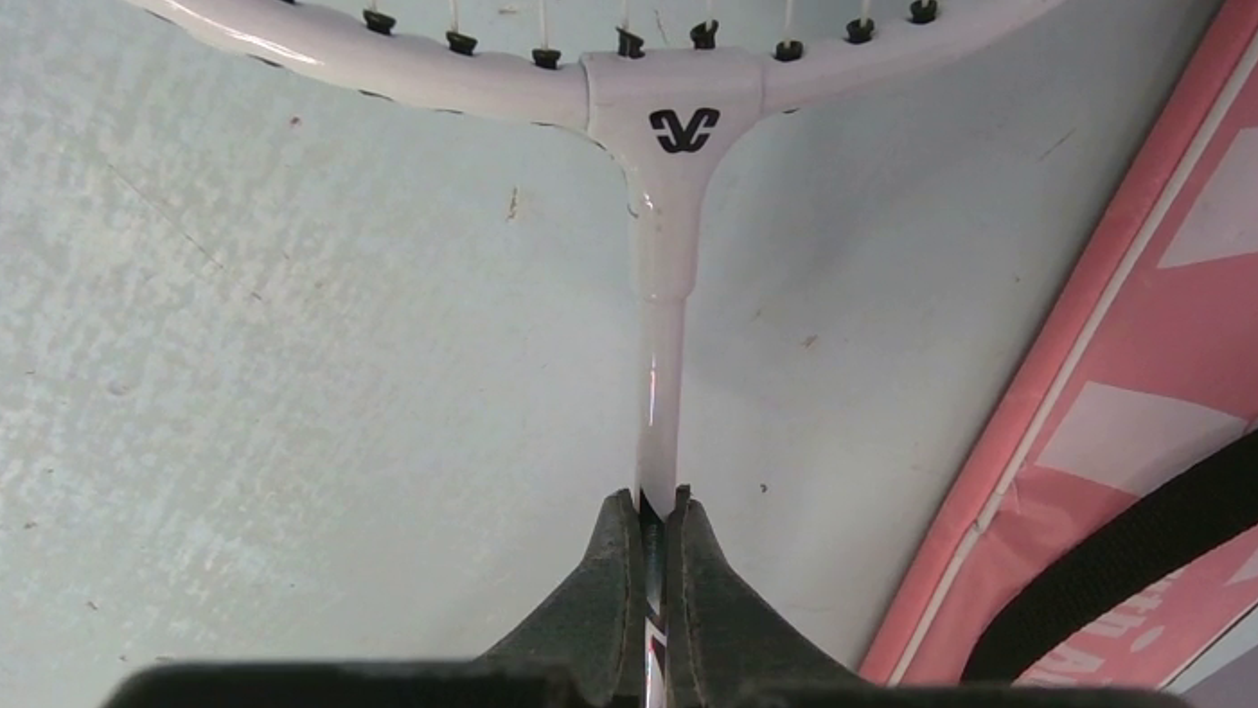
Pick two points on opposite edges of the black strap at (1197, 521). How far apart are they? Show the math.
Real size ≈ 1.8 cm
Edge pixels: (1172, 481), (1213, 546)
Apparent size = sqrt((1213 - 1172)^2 + (546 - 481)^2) = 77 px
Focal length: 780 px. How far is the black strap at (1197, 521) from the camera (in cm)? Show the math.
Depth = focal length * real size / apparent size = 780 * 1.8 / 77 = 18.2 cm
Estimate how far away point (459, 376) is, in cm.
16.8
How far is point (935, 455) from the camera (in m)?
0.217
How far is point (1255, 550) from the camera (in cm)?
21.5
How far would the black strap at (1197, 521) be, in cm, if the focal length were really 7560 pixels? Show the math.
Depth = focal length * real size / apparent size = 7560 * 1.8 / 77 = 176.7 cm
